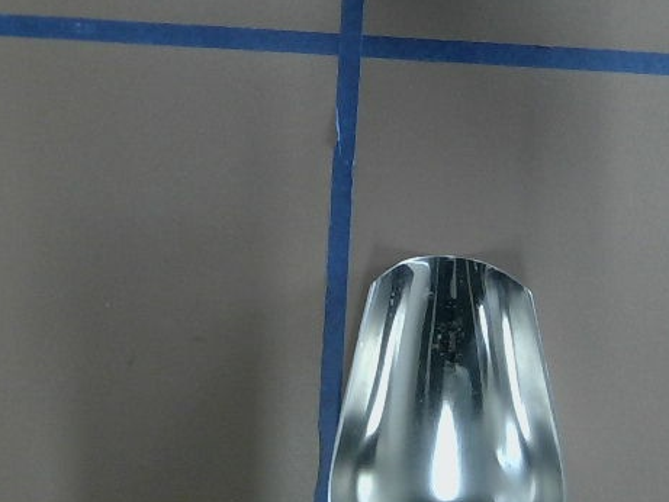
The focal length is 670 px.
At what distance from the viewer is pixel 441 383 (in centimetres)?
29.3

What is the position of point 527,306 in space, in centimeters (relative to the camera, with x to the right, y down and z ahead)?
(8.8, 2.5, 29.9)

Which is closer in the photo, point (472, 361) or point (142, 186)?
point (472, 361)

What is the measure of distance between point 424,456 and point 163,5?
0.23 metres

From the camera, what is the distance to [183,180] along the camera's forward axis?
1.038 ft

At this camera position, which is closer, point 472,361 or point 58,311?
point 472,361

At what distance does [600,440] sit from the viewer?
309mm

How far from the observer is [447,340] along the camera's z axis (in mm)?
296

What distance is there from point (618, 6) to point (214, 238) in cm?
21.7

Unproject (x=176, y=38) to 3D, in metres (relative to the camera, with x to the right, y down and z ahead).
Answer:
(-0.072, -0.097, 0.315)

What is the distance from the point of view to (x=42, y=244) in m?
0.32

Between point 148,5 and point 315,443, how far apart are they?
21.7cm

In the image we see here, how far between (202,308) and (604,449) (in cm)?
20.1

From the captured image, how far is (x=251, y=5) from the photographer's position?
1.026ft

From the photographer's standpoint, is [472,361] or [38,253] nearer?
[472,361]

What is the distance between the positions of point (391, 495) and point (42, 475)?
164 millimetres

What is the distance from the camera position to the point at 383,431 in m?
0.29

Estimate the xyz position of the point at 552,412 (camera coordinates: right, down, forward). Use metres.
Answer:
(0.099, 0.073, 0.297)

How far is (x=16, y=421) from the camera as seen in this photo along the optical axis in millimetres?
322

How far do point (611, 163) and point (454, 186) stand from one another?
0.244 feet

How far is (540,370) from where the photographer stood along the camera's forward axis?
0.974ft
